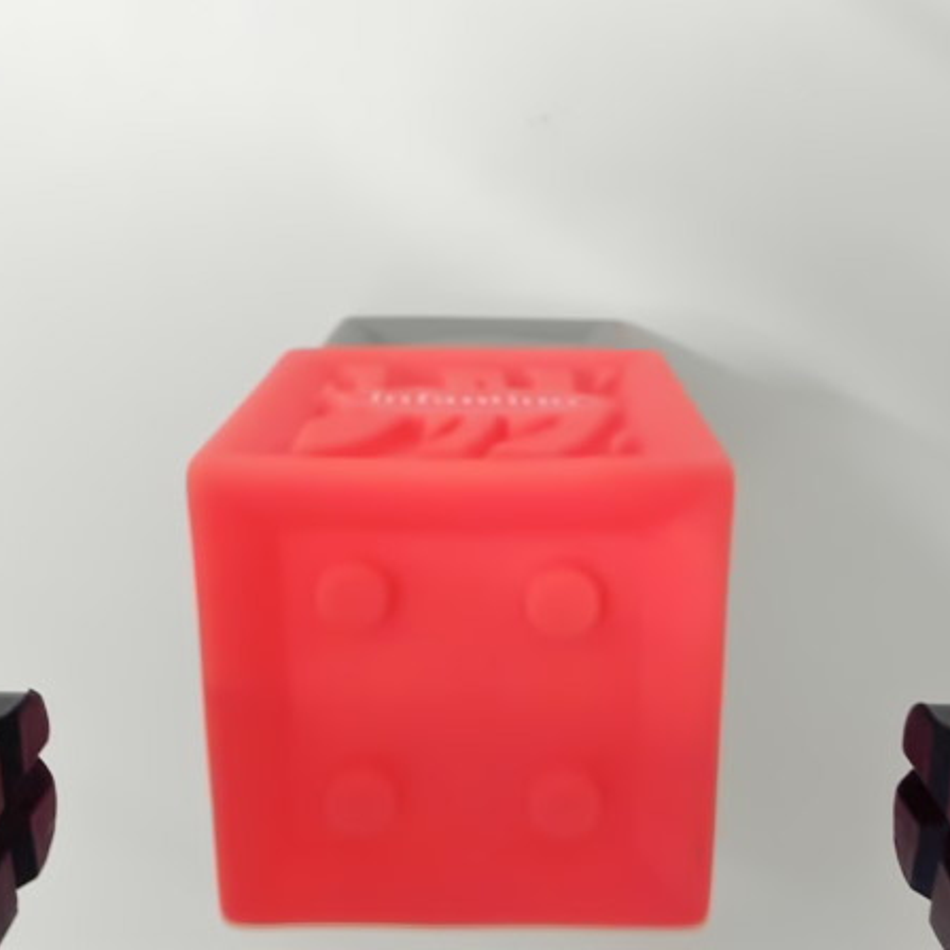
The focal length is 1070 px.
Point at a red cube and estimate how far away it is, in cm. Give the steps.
Pixel: (463, 548)
Opposite edges: (203, 633), (722, 638)
Size in the image = √((722 - 203)² + (638 - 633)²) = 519 px
Real size ≈ 5.3 cm
Depth = focal length × real size / size in the image = 1070 × 5.3 / 519 = 10.9 cm
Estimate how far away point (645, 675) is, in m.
0.110
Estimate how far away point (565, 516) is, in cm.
10.6
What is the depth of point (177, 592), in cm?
22.1
